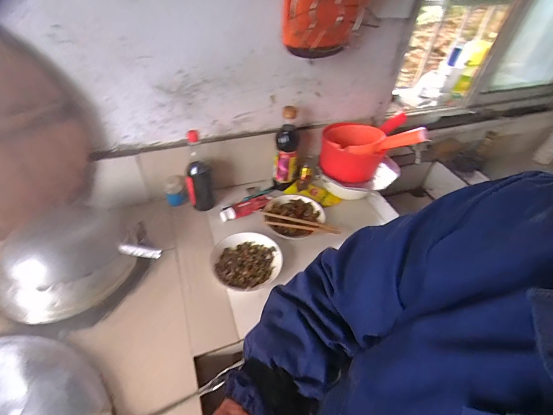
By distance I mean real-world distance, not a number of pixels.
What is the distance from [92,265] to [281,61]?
2.096ft

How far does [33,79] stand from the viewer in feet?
1.98

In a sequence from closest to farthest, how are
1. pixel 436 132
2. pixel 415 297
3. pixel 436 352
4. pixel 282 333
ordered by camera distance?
pixel 436 352 < pixel 415 297 < pixel 282 333 < pixel 436 132

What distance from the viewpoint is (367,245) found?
364 mm

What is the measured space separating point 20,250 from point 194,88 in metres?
0.51

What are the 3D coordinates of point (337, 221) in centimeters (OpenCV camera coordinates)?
(19.2, 4.4, 92.2)

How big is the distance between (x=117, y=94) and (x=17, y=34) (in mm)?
188

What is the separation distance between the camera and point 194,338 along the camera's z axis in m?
0.61

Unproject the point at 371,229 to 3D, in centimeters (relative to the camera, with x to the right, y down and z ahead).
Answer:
(12.3, 2.8, 38.2)

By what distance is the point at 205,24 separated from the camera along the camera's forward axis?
25.00 inches

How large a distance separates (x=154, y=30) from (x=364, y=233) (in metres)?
0.59

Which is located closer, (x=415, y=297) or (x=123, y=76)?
(x=415, y=297)

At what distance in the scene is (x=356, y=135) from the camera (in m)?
0.91

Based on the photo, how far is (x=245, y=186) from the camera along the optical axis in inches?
38.31

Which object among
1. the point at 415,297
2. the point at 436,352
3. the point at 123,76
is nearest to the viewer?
the point at 436,352

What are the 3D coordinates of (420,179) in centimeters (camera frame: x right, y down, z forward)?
(63.9, -12.4, 130.4)

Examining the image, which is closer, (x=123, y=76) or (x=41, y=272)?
(x=41, y=272)

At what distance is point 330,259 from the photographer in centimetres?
38.4

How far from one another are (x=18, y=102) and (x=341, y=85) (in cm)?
80.0

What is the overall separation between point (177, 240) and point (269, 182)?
1.231ft

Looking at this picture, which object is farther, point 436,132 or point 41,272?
point 436,132

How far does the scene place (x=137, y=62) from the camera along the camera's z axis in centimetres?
65.0

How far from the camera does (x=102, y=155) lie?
2.468 feet
